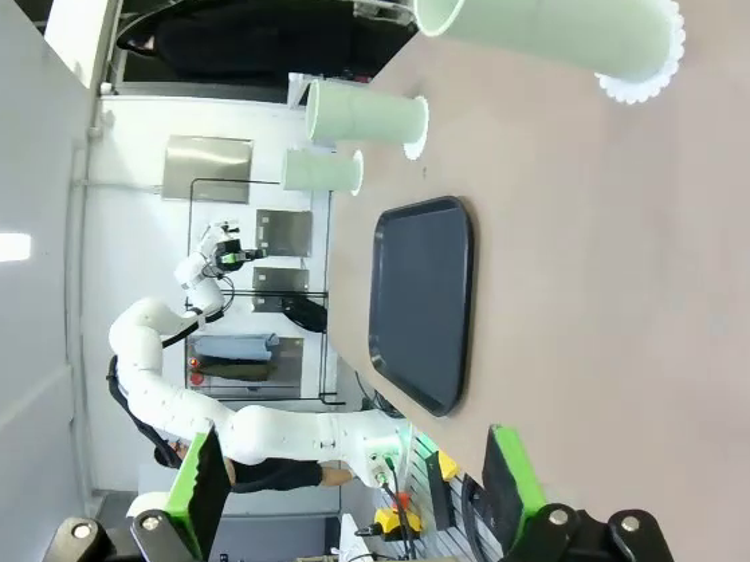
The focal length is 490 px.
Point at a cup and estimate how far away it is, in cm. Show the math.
Location: (307, 171)
Edge pixels: (321, 189), (323, 154)
Apparent size = √((323 − 321)² + (189 − 154)²) = 35 px
Real size ≈ 7.2 cm
Depth = focal length × real size ÷ apparent size = 490 × 7.2 ÷ 35 = 100.8 cm
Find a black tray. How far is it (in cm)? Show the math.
Location: (424, 239)
Edge pixels: (415, 400), (426, 202)
Apparent size = √((426 − 415)² + (400 − 202)²) = 198 px
Real size ≈ 26.5 cm
Depth = focal length × real size ÷ apparent size = 490 × 26.5 ÷ 198 = 65.6 cm
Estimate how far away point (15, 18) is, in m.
2.04
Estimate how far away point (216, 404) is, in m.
1.04
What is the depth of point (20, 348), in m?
2.82
